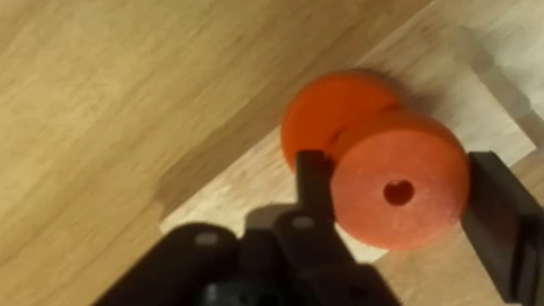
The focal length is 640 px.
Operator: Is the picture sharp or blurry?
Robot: It is rather blurry, with soft edges throughout.
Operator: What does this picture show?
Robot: A dark gripper holds a round orange piece with a hole in it, above another orange piece and a pale wooden board on a wooden surface.
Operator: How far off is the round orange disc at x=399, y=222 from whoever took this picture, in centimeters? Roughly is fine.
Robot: roughly 16 cm
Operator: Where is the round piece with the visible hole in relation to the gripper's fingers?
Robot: It is between the gripper's two dark fingers.
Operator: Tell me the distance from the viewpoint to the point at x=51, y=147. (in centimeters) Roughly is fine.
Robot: roughly 21 cm
